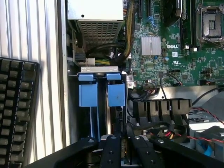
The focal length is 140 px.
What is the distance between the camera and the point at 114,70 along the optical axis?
16.6 cm

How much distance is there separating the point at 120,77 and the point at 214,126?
0.515 ft

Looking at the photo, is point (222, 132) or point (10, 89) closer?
point (222, 132)

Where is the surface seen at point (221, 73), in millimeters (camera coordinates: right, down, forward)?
(268, -30, 332)

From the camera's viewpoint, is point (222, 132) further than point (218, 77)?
No

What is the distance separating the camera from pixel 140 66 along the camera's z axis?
31.1 centimetres

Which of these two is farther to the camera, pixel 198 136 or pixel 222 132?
pixel 198 136

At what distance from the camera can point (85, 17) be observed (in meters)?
0.153

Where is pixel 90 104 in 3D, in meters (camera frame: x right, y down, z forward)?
(-0.026, 0.022, 0.163)

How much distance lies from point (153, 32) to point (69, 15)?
0.720 feet

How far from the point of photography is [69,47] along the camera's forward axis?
6.71 inches

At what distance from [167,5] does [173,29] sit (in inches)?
2.31

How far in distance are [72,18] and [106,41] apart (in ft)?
0.278

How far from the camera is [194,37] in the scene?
316mm

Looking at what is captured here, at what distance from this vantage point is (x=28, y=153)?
304 mm

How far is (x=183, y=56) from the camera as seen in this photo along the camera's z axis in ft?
1.053

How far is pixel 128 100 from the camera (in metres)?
0.311
